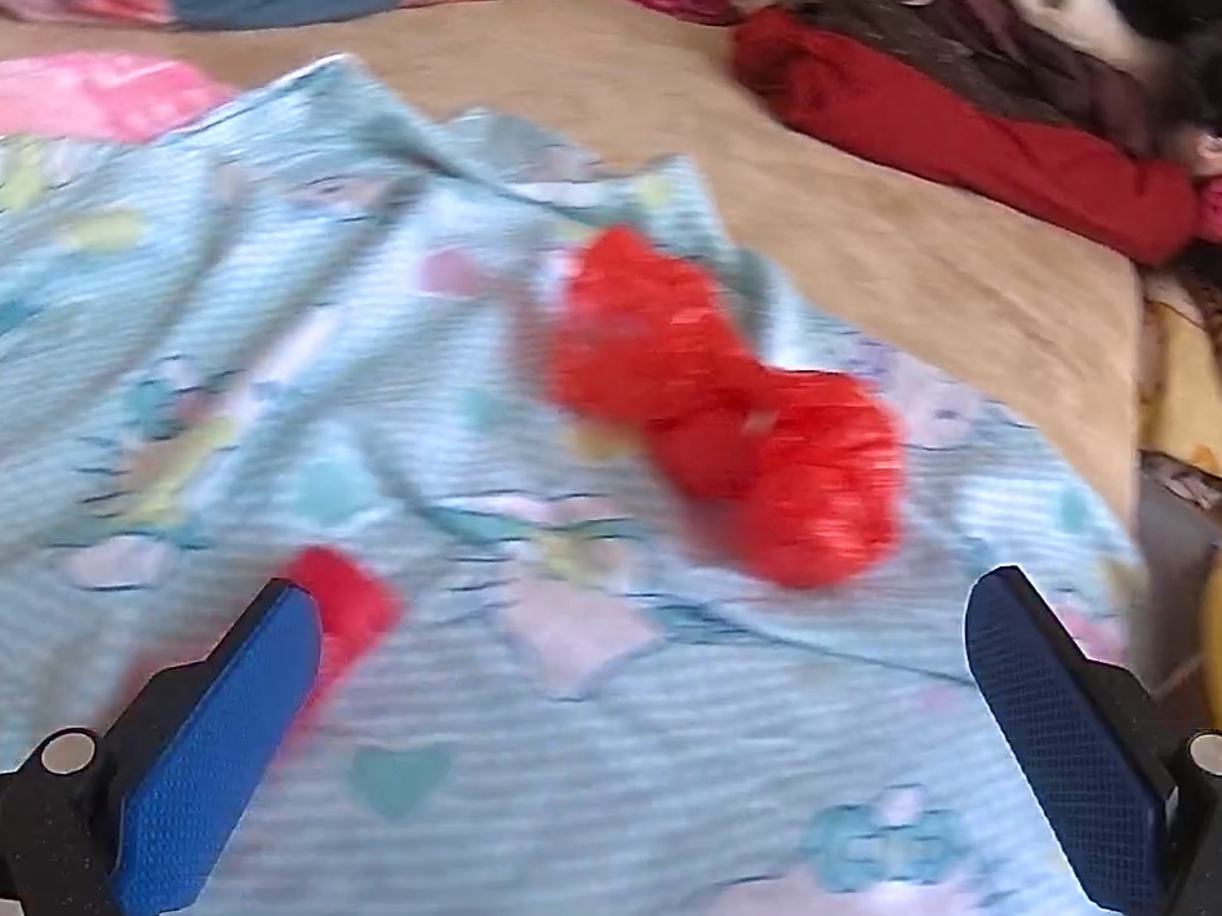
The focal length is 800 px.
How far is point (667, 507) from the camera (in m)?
0.275
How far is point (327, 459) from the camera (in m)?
0.239
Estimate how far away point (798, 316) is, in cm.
38.1
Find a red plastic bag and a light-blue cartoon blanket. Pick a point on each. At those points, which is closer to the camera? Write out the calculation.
Red plastic bag: pixel (809, 462), depth: about 24.6 cm
Light-blue cartoon blanket: pixel (672, 886), depth: about 16.7 cm
Depths: 16.7 < 24.6
Closer to the camera: light-blue cartoon blanket
